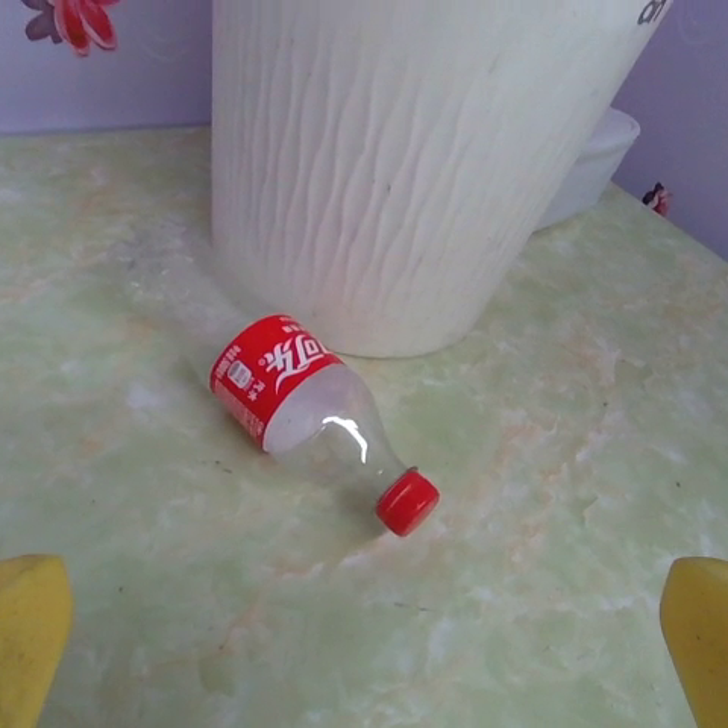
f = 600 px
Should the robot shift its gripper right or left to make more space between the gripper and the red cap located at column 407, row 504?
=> left
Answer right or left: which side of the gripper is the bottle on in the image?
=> left
